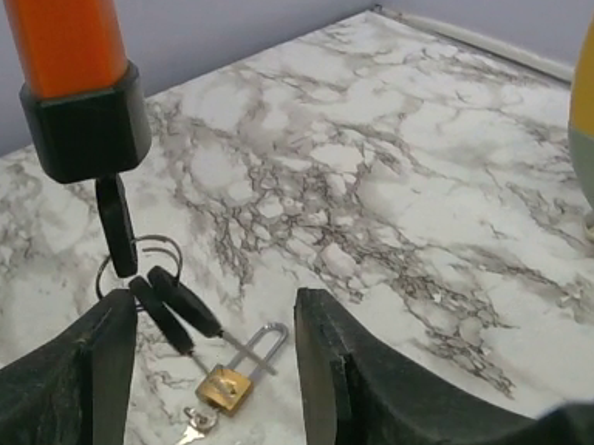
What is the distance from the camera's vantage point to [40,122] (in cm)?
10.5

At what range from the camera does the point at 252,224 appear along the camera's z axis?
1.766ft

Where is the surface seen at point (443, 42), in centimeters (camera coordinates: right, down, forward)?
(18.0, -22.3, 77.1)

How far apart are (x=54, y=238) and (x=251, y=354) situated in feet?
0.792

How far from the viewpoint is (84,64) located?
104 millimetres

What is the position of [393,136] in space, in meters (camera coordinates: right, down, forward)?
(0.096, -0.086, 0.621)

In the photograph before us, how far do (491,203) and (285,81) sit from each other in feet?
1.034

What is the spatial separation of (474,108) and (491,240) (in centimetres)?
20.3

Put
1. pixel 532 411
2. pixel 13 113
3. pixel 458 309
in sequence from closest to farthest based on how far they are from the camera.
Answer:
pixel 532 411 → pixel 458 309 → pixel 13 113

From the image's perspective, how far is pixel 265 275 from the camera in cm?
48.9

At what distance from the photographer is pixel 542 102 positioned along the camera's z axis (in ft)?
2.102

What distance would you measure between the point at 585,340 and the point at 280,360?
0.661 feet

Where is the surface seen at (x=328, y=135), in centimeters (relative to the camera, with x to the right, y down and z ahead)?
(3.2, -9.0, 63.7)

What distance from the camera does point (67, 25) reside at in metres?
0.100

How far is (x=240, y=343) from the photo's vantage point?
1.435ft

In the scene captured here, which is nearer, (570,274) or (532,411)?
(532,411)

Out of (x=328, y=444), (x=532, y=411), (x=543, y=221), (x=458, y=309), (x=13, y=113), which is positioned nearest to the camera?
(x=328, y=444)

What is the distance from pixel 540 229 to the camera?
49.9cm

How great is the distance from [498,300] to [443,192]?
130 mm

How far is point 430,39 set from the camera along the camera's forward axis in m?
0.783

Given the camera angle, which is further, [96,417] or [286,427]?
[286,427]

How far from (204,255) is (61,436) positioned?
43.6 centimetres

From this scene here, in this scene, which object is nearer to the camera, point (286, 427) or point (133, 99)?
point (133, 99)
